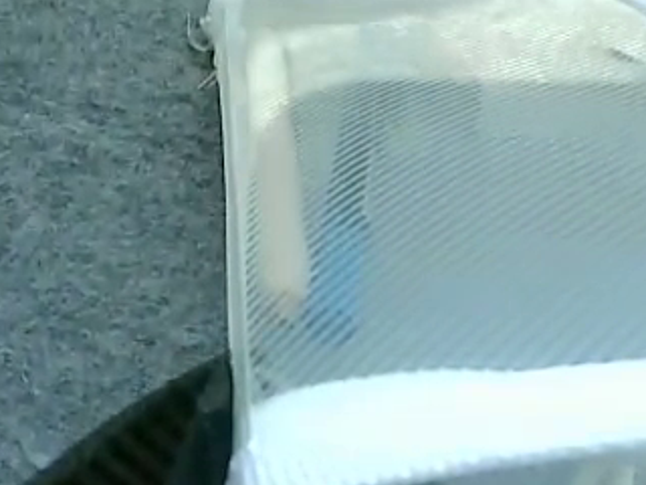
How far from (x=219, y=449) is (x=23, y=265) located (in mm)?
164

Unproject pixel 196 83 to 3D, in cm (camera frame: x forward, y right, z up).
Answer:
(27.9, -3.9, 4.9)

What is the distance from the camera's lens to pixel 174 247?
272 mm

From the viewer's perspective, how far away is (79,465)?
10.7 cm

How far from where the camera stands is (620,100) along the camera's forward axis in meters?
0.266

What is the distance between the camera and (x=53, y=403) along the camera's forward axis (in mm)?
264

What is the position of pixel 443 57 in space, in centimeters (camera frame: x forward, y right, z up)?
(27.0, 3.5, 5.4)

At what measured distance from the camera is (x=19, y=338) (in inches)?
10.45

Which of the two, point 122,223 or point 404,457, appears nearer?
point 404,457

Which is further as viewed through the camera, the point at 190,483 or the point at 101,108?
the point at 101,108

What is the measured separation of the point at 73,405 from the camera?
0.265 m

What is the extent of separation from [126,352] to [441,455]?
17.6cm

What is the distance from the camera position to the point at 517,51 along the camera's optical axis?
0.272 m

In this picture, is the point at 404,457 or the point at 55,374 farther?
the point at 55,374

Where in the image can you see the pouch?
[525,209]

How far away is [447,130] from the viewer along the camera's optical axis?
25.9 centimetres

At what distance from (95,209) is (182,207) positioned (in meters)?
0.026

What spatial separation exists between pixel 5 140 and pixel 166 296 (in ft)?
0.225
